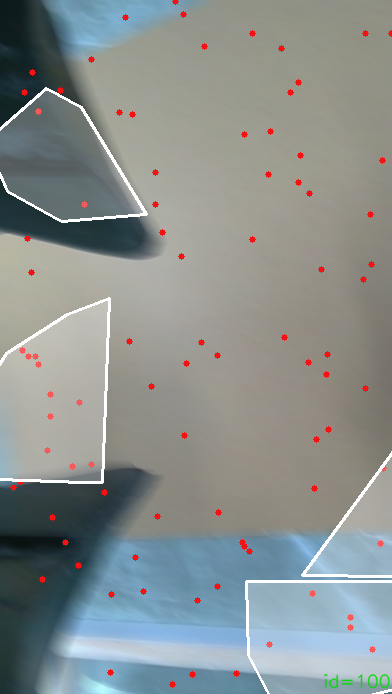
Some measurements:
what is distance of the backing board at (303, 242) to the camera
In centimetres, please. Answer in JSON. {"answer_cm": 26.5}
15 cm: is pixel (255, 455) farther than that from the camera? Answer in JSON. {"answer": true}
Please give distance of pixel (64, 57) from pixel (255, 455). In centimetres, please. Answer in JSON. {"answer_cm": 22.8}
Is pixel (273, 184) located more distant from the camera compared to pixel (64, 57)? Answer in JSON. {"answer": true}
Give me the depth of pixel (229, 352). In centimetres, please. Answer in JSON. {"answer_cm": 28.1}
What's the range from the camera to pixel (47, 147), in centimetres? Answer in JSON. {"answer_cm": 8.3}
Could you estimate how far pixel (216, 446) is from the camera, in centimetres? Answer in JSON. {"answer_cm": 28.4}
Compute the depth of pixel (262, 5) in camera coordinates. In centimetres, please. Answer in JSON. {"answer_cm": 27.3}
